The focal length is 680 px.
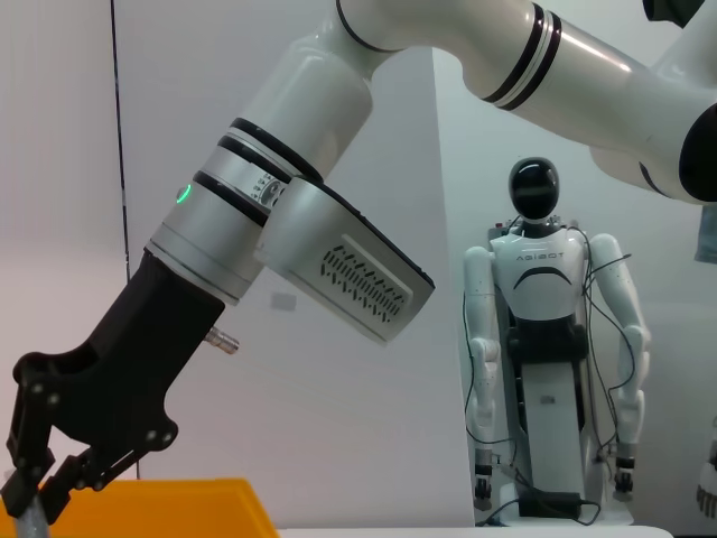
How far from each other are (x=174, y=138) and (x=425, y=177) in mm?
315

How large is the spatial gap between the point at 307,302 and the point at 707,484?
1.866 meters

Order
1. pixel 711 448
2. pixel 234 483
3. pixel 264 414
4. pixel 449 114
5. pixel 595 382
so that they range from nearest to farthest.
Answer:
pixel 234 483 < pixel 264 414 < pixel 711 448 < pixel 595 382 < pixel 449 114

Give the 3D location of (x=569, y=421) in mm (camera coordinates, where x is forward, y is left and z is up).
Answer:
(2372, -753, -518)

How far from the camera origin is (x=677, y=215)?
2.560 m

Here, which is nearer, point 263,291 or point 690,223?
point 263,291

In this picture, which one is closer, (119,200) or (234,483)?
(234,483)

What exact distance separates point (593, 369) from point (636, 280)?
43.3cm

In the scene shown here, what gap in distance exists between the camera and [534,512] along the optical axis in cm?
231.9

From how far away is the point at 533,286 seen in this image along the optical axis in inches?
88.11

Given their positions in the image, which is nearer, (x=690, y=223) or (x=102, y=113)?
(x=102, y=113)

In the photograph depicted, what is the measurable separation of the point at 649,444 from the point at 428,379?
2108 millimetres

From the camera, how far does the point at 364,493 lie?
785 millimetres

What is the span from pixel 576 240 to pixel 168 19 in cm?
169.8

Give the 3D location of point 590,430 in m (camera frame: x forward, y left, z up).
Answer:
(2.359, -0.822, -0.545)

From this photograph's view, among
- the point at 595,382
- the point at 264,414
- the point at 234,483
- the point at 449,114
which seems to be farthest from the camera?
the point at 449,114

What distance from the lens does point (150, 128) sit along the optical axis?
856 millimetres

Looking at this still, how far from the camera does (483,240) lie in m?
2.642

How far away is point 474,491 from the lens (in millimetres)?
2378

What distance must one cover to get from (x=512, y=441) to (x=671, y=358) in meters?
0.689

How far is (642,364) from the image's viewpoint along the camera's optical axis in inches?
82.96

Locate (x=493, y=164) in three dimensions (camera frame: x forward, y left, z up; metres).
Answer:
(2.642, -0.549, 0.417)

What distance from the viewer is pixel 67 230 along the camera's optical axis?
750mm
